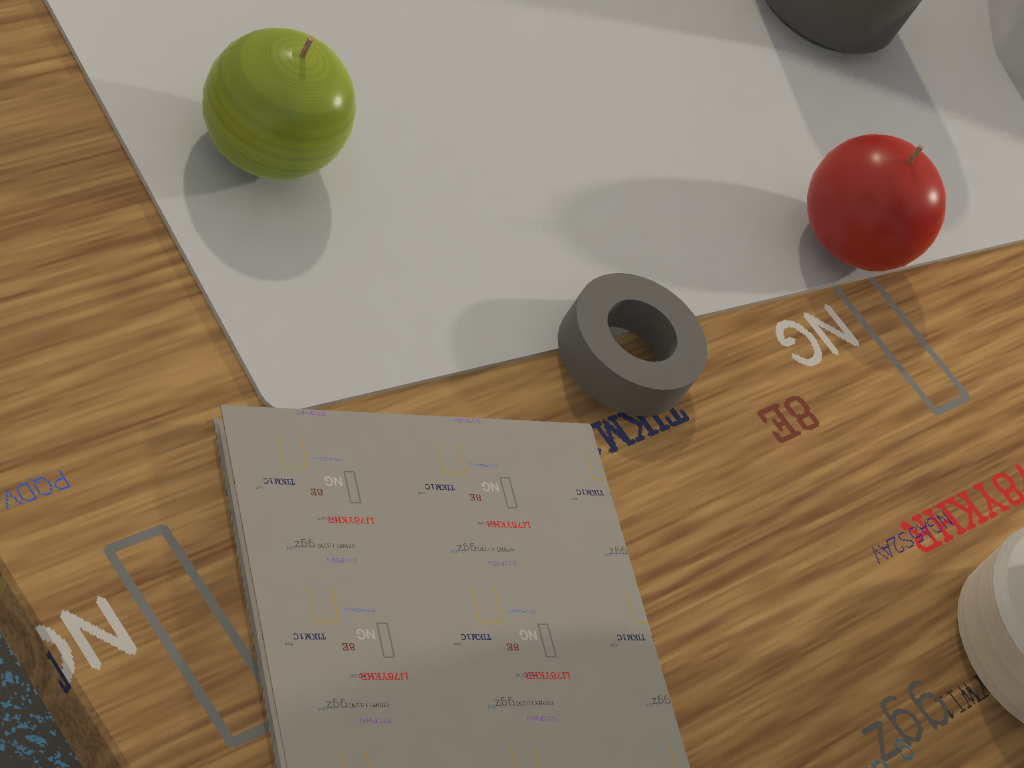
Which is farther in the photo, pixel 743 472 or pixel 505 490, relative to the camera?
pixel 743 472

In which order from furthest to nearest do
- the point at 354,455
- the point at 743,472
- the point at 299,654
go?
the point at 743,472
the point at 354,455
the point at 299,654

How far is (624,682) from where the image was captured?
83.8cm

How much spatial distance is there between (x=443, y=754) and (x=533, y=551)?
0.101m

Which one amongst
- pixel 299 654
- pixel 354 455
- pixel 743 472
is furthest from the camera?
pixel 743 472

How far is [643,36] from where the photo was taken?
108.2cm

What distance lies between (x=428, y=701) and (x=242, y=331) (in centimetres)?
17.0

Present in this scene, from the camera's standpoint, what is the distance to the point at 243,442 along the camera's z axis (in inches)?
32.78

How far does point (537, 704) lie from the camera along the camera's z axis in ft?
2.677

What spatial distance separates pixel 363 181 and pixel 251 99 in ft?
0.262

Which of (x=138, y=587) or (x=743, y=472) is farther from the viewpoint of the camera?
(x=743, y=472)

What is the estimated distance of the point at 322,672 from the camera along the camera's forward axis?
787mm

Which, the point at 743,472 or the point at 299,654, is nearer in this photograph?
the point at 299,654

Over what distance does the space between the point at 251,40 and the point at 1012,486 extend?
15.23 inches

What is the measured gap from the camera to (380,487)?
846mm

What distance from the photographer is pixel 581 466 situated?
35.15 inches

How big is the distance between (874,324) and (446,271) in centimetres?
21.4

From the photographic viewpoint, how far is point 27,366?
0.826 meters

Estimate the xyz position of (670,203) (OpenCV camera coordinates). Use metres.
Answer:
(0.071, -0.081, 1.019)

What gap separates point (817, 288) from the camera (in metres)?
1.026

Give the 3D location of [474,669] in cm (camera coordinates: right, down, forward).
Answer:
(-1.3, 10.3, 81.4)

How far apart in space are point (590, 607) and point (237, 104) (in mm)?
240

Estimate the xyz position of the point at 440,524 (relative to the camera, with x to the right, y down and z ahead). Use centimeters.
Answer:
(-2.7, 5.3, 84.7)
